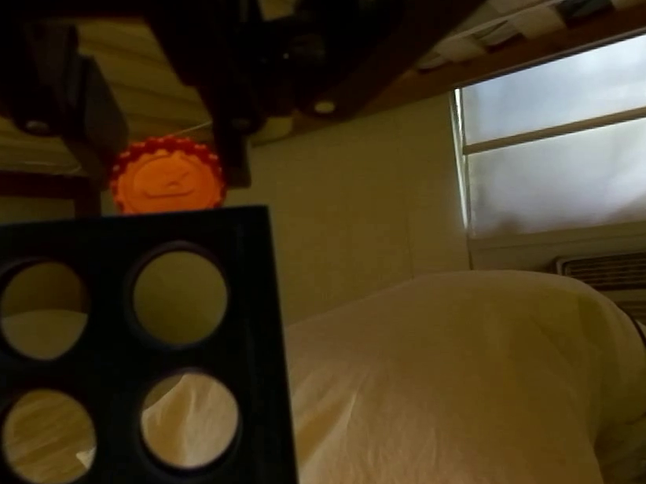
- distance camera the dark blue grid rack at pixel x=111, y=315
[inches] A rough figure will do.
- In camera coordinates, the dark blue grid rack at pixel x=111, y=315 has a depth of 6 inches.
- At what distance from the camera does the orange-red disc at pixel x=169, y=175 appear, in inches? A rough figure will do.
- Along the camera's viewing axis, the orange-red disc at pixel x=169, y=175 is 6 inches out.
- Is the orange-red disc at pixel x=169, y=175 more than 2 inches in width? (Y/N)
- N.
